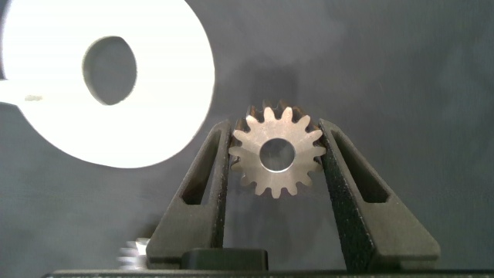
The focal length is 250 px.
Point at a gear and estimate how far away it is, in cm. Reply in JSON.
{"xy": [280, 130], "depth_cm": 10.3}
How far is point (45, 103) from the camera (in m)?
0.178
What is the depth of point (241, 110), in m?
0.180
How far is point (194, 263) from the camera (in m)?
0.059
